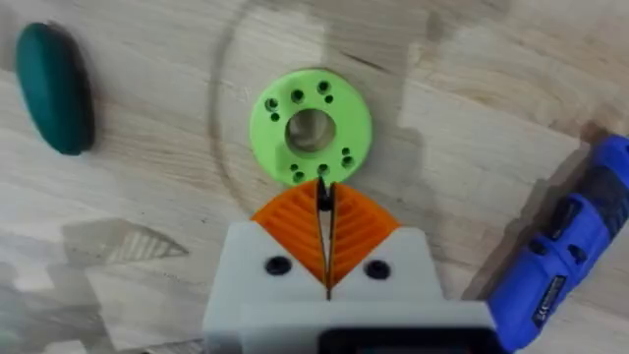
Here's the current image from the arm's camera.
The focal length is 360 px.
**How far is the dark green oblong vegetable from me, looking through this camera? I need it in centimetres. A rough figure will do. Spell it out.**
Twenty-three centimetres.

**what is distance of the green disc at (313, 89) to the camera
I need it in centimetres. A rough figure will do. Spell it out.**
Twenty-five centimetres.

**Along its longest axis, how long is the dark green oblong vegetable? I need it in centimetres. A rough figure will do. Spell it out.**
Nine centimetres.

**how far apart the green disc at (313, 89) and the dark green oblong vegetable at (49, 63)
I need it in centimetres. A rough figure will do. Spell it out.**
Seventeen centimetres.

